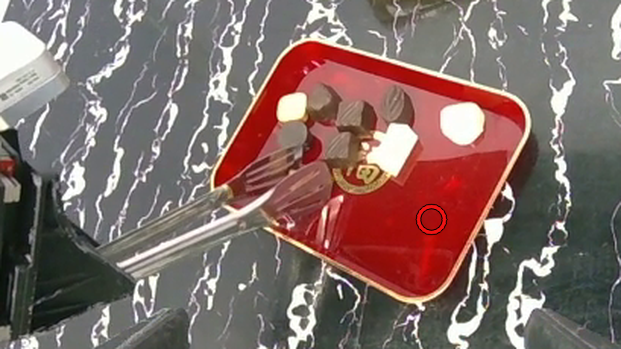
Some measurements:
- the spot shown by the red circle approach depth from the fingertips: 22.0 cm.
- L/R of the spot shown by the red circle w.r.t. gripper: Right.
